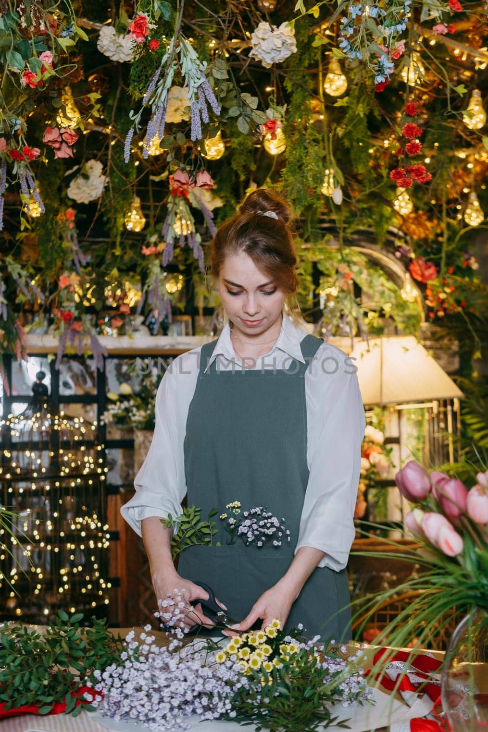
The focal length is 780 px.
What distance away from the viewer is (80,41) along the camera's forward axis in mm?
2872

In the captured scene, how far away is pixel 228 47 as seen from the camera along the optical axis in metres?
2.38

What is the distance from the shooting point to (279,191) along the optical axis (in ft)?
9.19

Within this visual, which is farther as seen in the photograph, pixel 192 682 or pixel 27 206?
pixel 27 206

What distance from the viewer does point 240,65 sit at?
2.79 m

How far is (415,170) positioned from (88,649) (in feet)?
6.70

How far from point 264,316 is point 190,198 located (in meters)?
1.21

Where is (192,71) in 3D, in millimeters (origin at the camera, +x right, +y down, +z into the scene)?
(-117, -665, 1767)

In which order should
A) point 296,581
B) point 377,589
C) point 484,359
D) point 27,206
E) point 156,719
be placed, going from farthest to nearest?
1. point 484,359
2. point 377,589
3. point 27,206
4. point 296,581
5. point 156,719

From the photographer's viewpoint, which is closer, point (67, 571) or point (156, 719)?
point (156, 719)

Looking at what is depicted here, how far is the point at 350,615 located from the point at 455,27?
7.33 feet

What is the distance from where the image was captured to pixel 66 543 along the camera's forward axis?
3.96 meters

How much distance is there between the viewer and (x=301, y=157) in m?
2.66

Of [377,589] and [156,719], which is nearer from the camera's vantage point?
[156,719]

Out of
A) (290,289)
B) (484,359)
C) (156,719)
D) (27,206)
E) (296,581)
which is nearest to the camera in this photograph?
(156,719)

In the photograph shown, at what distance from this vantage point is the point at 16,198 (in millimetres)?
3813

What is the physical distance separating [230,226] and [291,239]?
154mm

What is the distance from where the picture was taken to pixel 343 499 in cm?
168

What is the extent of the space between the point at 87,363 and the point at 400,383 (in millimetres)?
1955

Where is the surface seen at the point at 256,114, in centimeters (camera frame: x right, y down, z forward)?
(3, -68, 211)

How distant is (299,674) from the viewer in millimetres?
1097

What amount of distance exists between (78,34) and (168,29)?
0.99 ft

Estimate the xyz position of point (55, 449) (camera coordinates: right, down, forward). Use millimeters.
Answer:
(-1002, 442, 4163)
